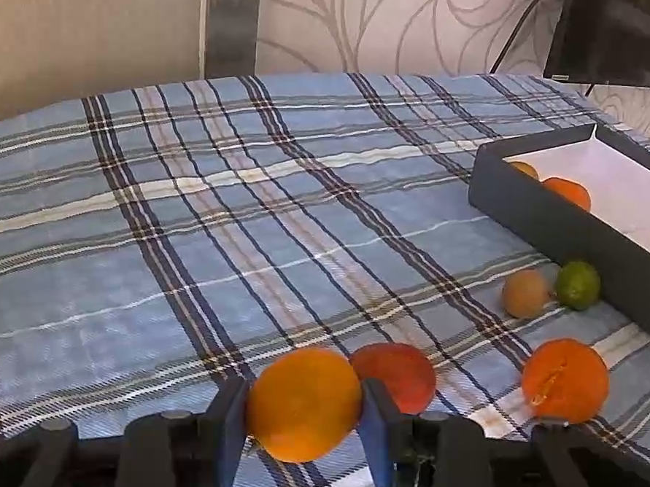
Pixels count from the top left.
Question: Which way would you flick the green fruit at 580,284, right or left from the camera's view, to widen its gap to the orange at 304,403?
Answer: Right.

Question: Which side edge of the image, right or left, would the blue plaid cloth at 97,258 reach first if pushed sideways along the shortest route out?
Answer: Left.

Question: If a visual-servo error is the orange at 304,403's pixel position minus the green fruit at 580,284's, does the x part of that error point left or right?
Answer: Left.

